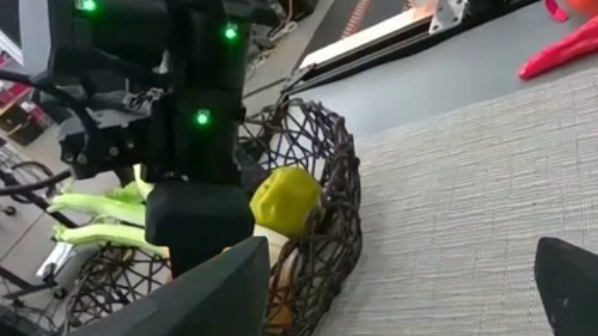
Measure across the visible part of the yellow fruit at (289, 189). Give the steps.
Actual span ≈ 6.8 cm
Edge pixels: (271, 228), (301, 167)
Span in the image = sqrt((301 - 271)^2 + (228 - 167)^2) = 68 px
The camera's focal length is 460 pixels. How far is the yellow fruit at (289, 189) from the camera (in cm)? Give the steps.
Distance = focal length * actual span / span in the image = 460 * 6.8 / 68 = 46.0 cm
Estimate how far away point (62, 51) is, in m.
0.23
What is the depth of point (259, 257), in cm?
9.7
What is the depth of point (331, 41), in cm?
333.5
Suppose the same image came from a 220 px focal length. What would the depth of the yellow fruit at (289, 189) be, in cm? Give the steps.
Distance = focal length * actual span / span in the image = 220 * 6.8 / 68 = 22.0 cm
